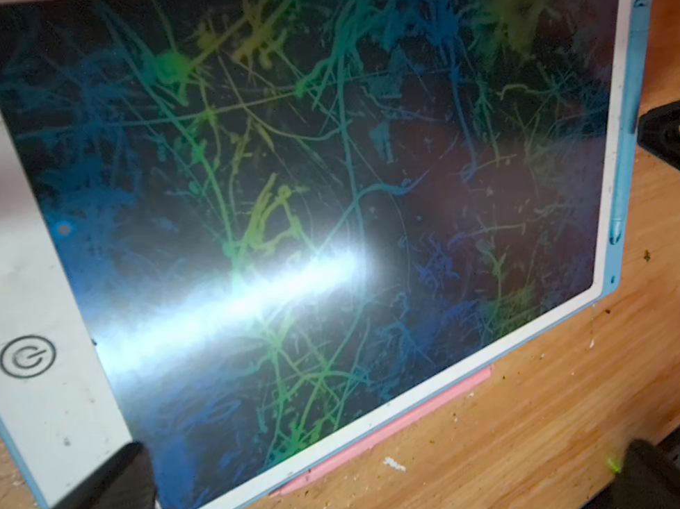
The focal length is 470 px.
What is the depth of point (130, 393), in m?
0.151
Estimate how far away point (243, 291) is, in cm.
16.2
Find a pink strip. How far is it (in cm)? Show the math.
Position in the image: (478, 378)
Edge pixels: (278, 495), (492, 369)
Apparent size = √((492 - 278)² + (495 - 369)²) = 248 px
Physical size ≈ 11.8 cm
Distance = focal length · physical size / apparent size = 470 · 11.8 / 248 = 22.4 cm
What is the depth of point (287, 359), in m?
0.180
